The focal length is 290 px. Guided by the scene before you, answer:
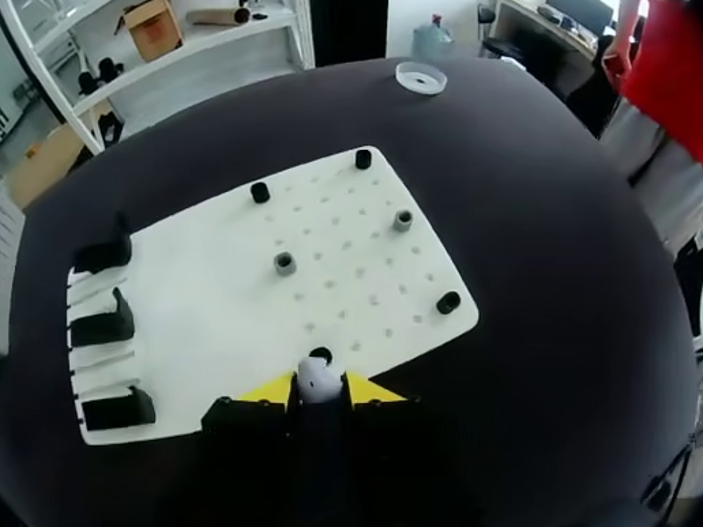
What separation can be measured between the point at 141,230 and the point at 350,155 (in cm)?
18.1

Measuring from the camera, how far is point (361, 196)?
20.2cm

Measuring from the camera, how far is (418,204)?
20.7 cm

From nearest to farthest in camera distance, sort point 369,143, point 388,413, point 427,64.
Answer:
point 388,413 → point 369,143 → point 427,64

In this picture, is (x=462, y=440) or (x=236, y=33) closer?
(x=462, y=440)

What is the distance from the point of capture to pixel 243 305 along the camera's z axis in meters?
0.17

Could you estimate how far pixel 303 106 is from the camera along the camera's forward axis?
0.845 feet

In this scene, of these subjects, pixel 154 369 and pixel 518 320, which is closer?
pixel 154 369

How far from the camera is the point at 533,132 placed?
26.6 cm

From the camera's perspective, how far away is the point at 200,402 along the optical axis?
0.456ft

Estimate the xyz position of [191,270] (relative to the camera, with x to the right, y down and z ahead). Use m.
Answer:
(-0.107, 0.004, 0.173)

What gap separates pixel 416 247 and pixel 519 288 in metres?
0.08

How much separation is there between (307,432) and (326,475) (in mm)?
30

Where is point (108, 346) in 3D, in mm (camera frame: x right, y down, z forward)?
(-173, 59, 145)

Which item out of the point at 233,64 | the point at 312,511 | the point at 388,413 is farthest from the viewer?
the point at 233,64

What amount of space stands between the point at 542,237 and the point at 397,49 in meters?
2.04

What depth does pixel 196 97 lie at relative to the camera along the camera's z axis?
124.6cm

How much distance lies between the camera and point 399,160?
0.23 metres

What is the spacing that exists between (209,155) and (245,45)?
63.51 inches

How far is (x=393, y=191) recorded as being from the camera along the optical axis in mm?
205

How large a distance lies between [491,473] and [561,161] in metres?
0.31

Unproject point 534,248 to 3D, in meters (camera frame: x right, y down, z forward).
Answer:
(0.147, -0.013, 0.197)
